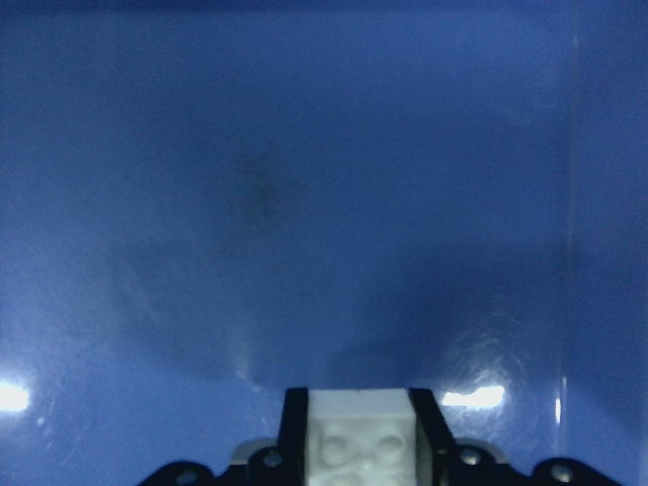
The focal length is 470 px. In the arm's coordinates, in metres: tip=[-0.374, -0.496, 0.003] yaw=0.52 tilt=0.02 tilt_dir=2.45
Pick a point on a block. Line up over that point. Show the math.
Block: at (360, 432)
Where the gripper would land: (363, 412)
Error right in the picture ≈ -0.002 m
Error up in the picture ≈ 0.002 m
Picture right, in the arm's axes = (cos(yaw), sin(yaw)) = (cos(0.52), sin(0.52)) = (0.868, 0.497)
Picture up, in the arm's axes = (-sin(yaw), cos(yaw)) = (-0.497, 0.868)
Move = error right × picture right + error up × picture up = -0.002 × (0.868, 0.497) + 0.002 × (-0.497, 0.868) = (-0.003, 0.001) m
Goal = tip + move = (-0.374, -0.496) + (-0.003, 0.001) = (-0.377, -0.495) m
Distance to move = √((-0.003)² + 0.001²) = 0.003 m
Lined up before the move (within 0.02 m)? 0.003 < 0.02, so yes
